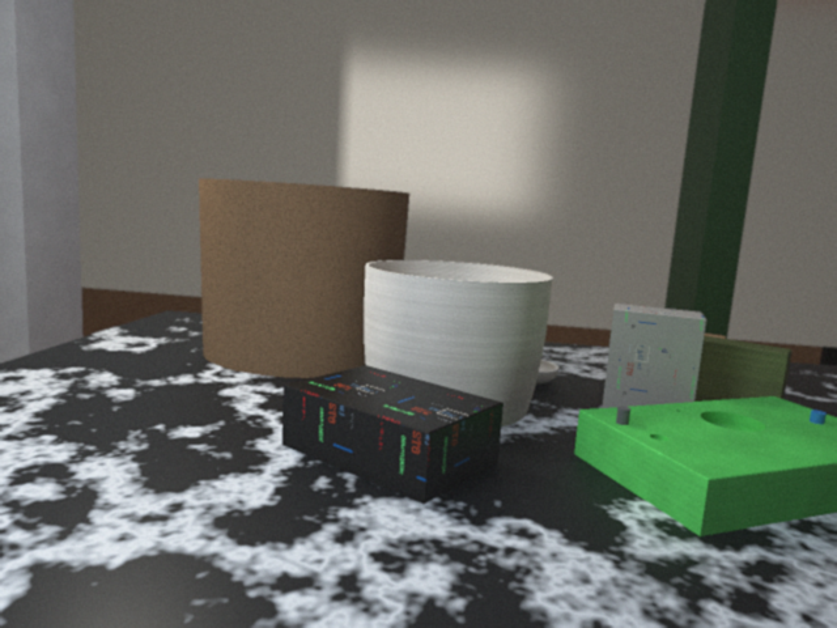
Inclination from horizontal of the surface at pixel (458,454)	90 deg
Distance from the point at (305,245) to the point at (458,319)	176 mm
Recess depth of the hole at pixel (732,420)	9 mm
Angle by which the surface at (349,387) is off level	0 deg
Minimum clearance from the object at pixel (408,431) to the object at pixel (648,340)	131 mm
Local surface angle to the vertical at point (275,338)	2 deg
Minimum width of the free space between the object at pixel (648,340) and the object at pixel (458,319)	48 mm
